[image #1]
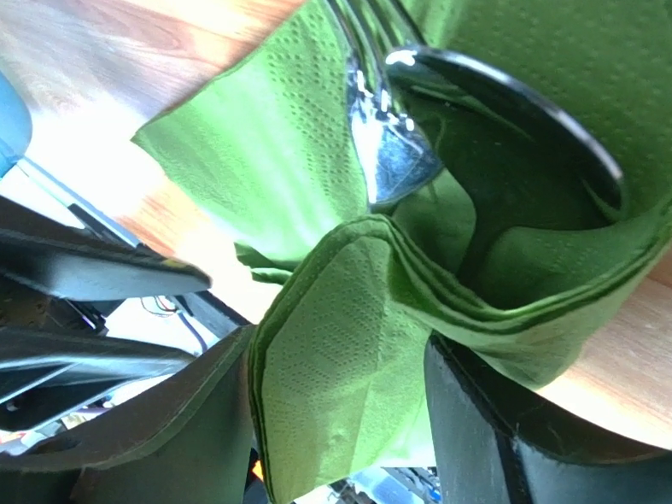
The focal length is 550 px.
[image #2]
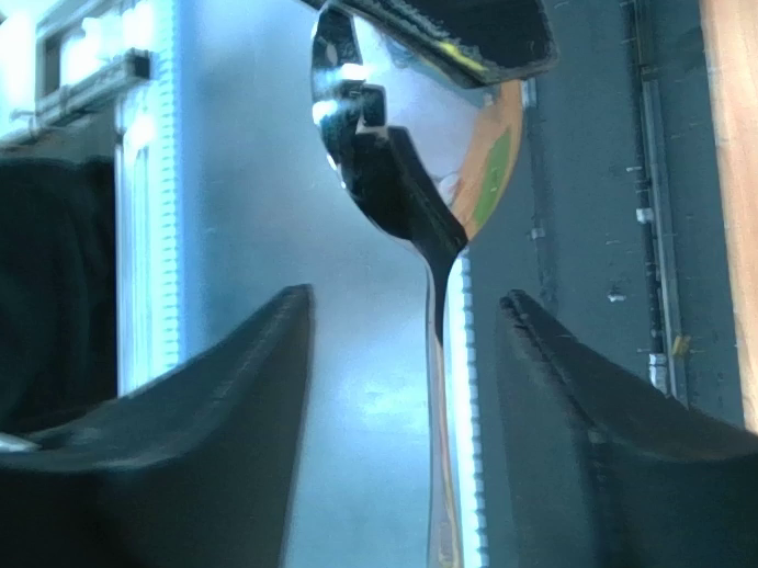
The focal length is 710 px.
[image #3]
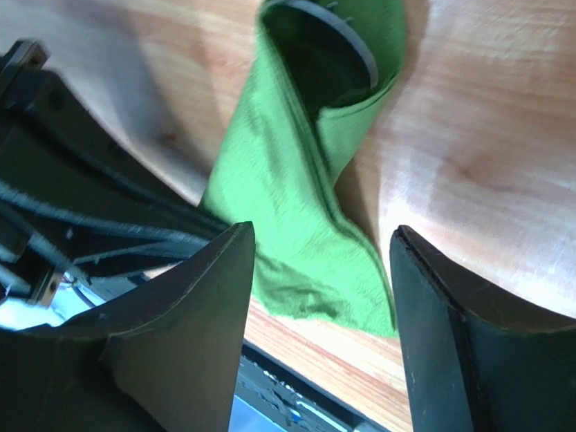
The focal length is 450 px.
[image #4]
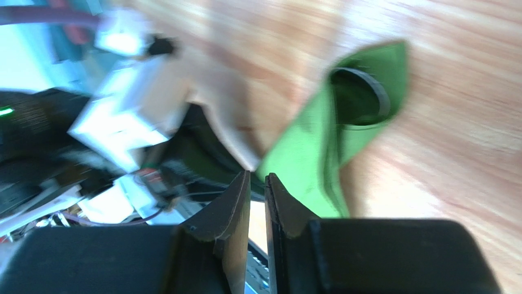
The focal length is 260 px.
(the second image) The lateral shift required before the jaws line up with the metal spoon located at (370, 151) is 0.005 m to the left.
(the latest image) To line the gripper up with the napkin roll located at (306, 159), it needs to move 0.036 m to the right.
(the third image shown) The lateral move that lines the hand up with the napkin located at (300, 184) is 0.007 m to the left.
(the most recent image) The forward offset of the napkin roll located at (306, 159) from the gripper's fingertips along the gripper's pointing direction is 0.032 m.
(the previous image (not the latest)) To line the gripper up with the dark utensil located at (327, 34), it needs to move 0.002 m to the right.
